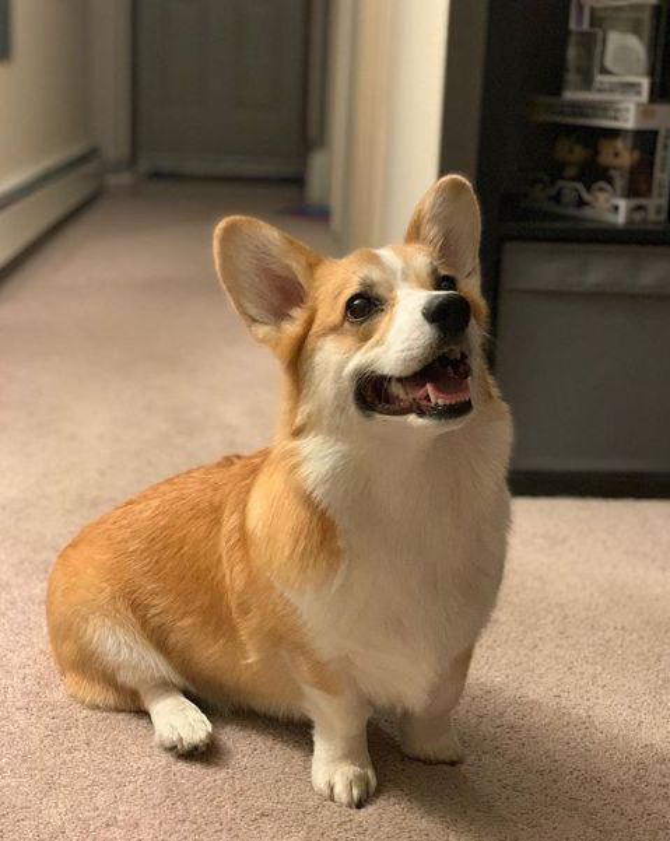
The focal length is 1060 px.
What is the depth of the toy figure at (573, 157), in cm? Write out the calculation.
Opposite edges: (571, 135), (571, 179)
True size ≈ 8.5 cm
Size in pixels = 179 - 135 = 44 px
Distance from the camera = focal length · true size / size in pixels = 1060 · 8.5 / 44 = 204.8 cm
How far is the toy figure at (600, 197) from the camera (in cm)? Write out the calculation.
Opposite edges: (601, 181), (601, 210)
True size ≈ 5.4 cm
Size in pixels = 210 - 181 = 29 px
Distance from the camera = focal length · true size / size in pixels = 1060 · 5.4 / 29 = 197.4 cm
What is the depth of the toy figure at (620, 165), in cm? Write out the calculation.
Opposite edges: (621, 134), (621, 196)
True size ≈ 11.2 cm
Size in pixels = 196 - 134 = 62 px
Distance from the camera = focal length · true size / size in pixels = 1060 · 11.2 / 62 = 191.5 cm
